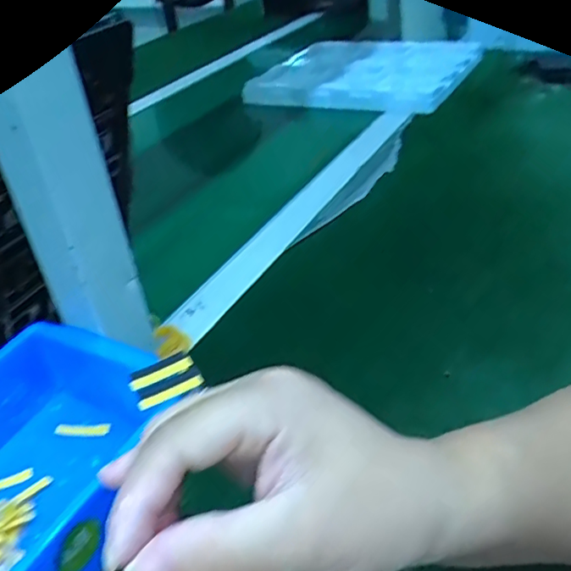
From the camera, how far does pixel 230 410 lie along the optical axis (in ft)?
0.604

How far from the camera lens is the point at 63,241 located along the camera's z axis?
33.4cm

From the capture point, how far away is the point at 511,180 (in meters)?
0.753

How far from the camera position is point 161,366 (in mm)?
342

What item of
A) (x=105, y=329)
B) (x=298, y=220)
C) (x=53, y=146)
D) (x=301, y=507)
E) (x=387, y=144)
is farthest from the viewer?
(x=387, y=144)

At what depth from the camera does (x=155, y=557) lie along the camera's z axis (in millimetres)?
173

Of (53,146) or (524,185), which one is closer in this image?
(53,146)

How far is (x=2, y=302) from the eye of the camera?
41.0 cm

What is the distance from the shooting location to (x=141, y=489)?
0.573ft

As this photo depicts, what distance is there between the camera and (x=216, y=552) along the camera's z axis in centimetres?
17.2

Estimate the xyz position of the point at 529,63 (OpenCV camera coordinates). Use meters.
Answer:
(0.367, -0.335, 0.874)

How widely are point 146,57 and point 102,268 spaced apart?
1.578 meters

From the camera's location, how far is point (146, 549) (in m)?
0.175

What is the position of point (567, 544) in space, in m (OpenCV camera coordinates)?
(0.120, 0.110, 0.247)

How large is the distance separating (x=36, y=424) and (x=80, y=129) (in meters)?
0.203

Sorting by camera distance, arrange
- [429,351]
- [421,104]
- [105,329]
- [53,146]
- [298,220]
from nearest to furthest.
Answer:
1. [53,146]
2. [105,329]
3. [429,351]
4. [298,220]
5. [421,104]

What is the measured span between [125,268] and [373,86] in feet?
2.024

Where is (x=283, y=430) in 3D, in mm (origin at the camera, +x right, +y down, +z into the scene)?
(-1, 46, 183)

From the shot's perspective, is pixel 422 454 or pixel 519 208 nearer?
pixel 422 454

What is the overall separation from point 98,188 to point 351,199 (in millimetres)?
350

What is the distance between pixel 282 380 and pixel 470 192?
2.408 feet

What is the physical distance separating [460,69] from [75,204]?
744 mm

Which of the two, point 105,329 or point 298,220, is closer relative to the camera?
point 105,329
